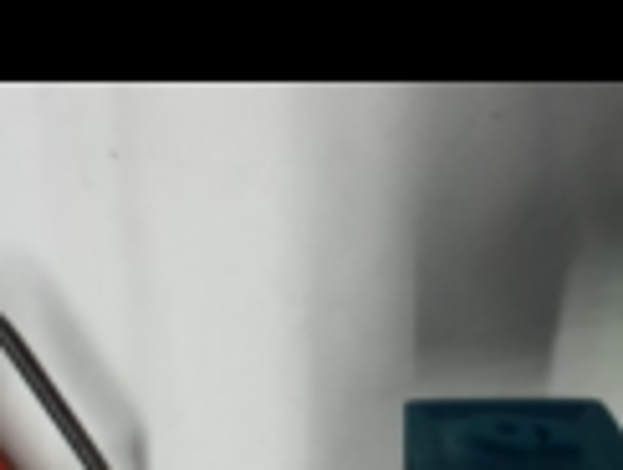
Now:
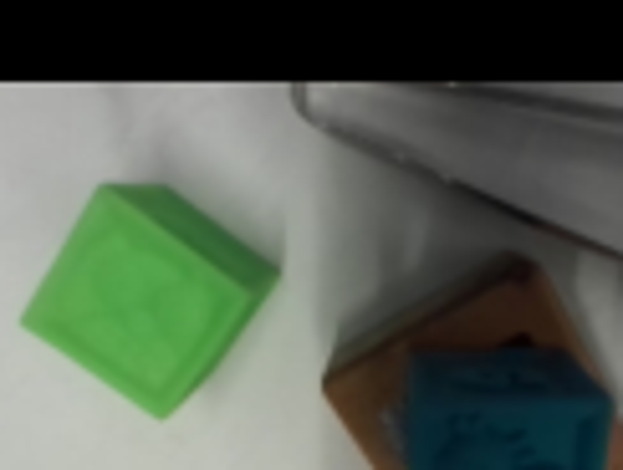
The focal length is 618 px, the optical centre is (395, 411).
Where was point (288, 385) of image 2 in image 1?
out of view
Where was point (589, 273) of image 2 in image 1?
out of view
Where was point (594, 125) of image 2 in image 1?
out of view
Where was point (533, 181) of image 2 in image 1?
out of view
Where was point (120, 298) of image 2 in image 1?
out of view
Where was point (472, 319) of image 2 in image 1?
out of view
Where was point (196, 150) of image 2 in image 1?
out of view
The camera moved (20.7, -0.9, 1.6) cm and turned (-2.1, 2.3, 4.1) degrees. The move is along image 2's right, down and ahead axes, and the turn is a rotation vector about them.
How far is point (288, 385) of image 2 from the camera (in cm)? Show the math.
In image 1: out of view, so can't triangulate
Estimated depth: about 25.5 cm
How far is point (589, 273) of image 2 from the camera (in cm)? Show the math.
In image 1: out of view, so can't triangulate
Estimated depth: about 23.7 cm
